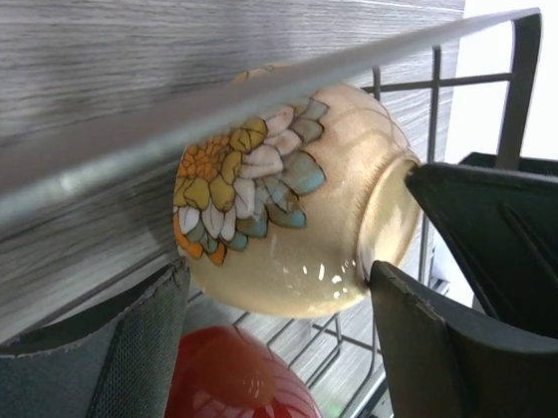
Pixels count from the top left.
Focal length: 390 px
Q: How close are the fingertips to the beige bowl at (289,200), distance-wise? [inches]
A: Distance is 1.3in.
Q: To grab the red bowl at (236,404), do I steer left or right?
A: That's left.
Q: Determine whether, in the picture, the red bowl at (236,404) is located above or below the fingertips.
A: The red bowl at (236,404) appears below the fingertips in the picture.
